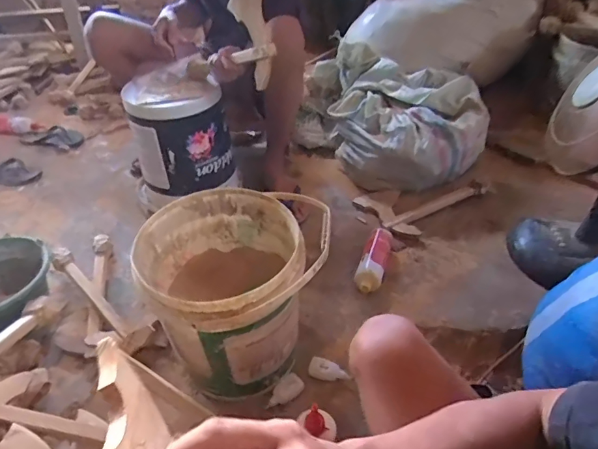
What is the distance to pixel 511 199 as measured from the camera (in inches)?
61.35

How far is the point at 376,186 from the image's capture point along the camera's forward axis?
1363mm

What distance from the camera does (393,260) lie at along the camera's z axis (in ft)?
3.966

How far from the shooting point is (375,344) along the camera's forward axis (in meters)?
0.492

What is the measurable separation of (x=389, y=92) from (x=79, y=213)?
1071 mm

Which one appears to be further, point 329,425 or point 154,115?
point 154,115

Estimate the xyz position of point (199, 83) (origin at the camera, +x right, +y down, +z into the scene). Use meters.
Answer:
(-0.278, -0.394, 1.237)

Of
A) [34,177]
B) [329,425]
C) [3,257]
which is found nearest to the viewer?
[329,425]

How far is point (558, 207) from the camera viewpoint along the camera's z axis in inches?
62.44

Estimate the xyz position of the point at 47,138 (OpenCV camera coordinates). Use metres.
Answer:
(-0.976, -0.334, 1.712)

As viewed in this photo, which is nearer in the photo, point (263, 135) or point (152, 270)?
point (152, 270)

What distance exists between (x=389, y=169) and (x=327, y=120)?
14.76 inches

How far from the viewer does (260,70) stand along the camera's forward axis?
3.201 feet

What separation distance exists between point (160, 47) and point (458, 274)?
1039mm

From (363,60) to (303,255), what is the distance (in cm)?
94.7

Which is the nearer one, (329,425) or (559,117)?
(329,425)

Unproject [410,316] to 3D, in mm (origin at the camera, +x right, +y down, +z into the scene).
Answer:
(312, 257, 1233)

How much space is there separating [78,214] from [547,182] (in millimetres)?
1560

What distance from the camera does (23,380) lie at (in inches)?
29.66

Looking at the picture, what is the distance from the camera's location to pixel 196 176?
1.251 meters

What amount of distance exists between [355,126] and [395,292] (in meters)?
0.544

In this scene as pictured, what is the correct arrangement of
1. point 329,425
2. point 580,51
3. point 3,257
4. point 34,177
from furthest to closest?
point 34,177, point 580,51, point 3,257, point 329,425

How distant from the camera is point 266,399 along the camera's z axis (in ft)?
2.872
